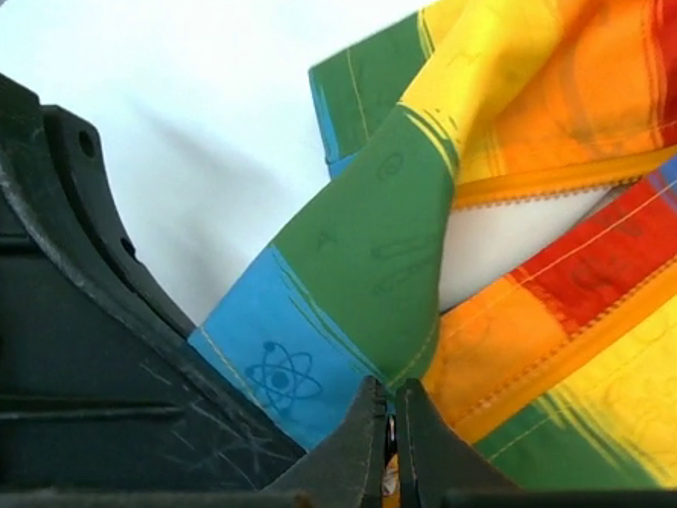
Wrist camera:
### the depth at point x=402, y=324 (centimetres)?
approx. 15.6 centimetres

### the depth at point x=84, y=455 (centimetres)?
approx. 14.6 centimetres

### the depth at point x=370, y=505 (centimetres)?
approx. 7.4 centimetres

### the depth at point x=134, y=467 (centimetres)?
approx. 14.6 centimetres

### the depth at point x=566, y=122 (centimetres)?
approx. 20.0 centimetres

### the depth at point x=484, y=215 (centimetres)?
approx. 21.4 centimetres

